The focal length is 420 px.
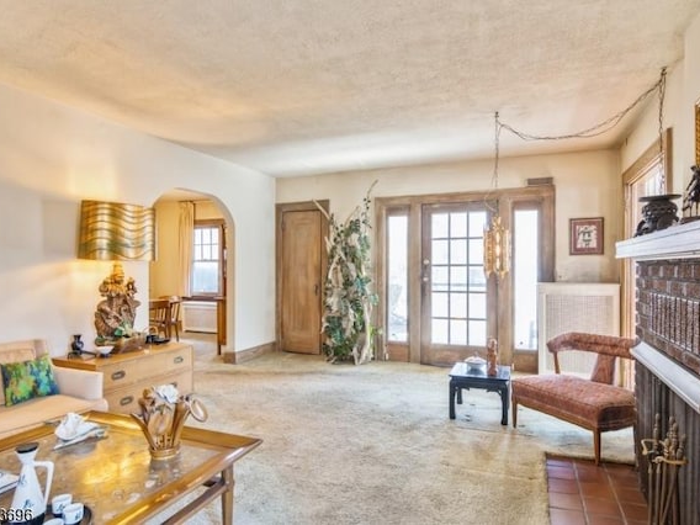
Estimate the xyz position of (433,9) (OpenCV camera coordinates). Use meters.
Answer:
(0.41, -1.25, 2.07)

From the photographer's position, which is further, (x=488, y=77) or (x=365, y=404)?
(x=365, y=404)

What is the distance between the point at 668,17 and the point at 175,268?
8.09m

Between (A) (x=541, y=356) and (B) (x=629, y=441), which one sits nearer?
(B) (x=629, y=441)

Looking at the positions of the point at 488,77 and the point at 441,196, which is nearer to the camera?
the point at 488,77

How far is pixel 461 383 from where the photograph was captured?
3.38 metres

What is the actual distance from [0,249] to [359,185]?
12.8ft

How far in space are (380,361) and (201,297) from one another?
158 inches

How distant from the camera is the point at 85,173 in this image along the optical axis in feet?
11.9

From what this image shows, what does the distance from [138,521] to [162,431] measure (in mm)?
466

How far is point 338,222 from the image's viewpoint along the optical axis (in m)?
5.89

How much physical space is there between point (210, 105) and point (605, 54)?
2.81m

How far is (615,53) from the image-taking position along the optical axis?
8.13ft

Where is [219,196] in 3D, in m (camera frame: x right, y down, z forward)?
(-1.60, -0.81, 5.21)

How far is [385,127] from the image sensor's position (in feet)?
12.9

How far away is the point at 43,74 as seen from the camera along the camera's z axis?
289 centimetres

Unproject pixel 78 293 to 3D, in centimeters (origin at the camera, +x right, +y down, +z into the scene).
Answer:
(-228, 26, 358)

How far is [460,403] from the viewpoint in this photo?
3.84 metres

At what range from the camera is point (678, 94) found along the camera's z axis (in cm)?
258

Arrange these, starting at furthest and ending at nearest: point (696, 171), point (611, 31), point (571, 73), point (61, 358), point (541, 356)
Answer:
point (541, 356), point (61, 358), point (571, 73), point (611, 31), point (696, 171)

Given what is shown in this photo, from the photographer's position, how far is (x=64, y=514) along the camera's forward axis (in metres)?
1.35

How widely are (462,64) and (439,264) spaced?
119 inches

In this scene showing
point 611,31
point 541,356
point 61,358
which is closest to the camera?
point 611,31
